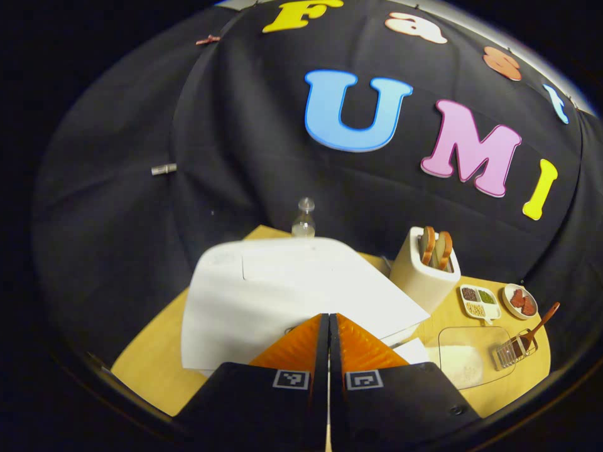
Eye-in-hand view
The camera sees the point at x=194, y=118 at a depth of 22.0 inches.
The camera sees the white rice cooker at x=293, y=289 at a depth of 8.4 inches.
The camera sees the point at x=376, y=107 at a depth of 17.4 inches.
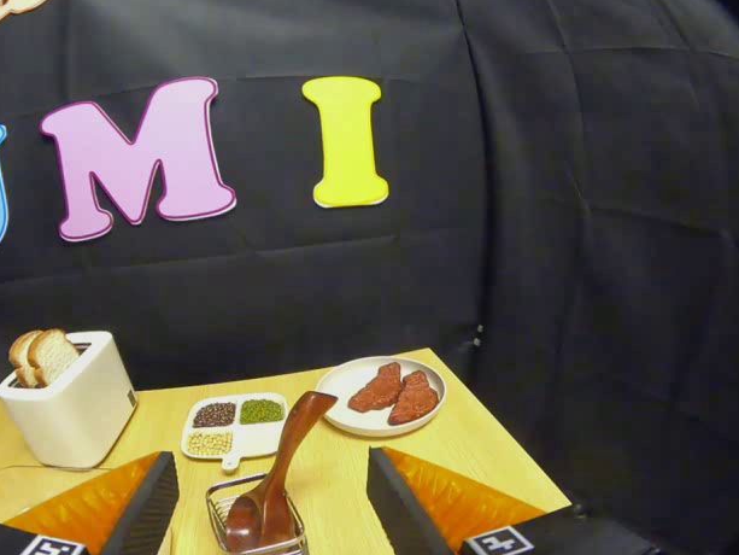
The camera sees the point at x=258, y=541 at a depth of 9.0 inches.
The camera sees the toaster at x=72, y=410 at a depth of 13.8 inches.
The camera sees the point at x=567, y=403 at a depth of 30.1 inches.
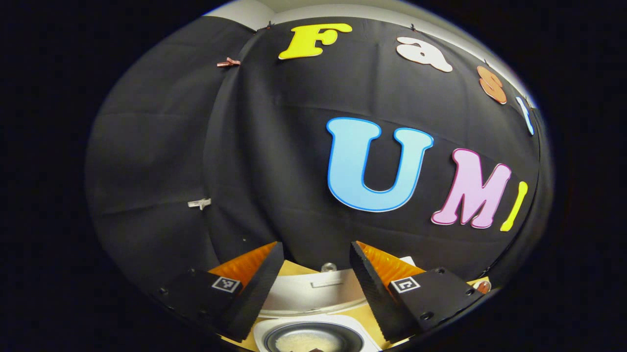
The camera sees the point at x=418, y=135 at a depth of 14.1 inches.
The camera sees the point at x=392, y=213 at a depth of 16.1 inches.
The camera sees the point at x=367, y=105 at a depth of 15.3 inches.
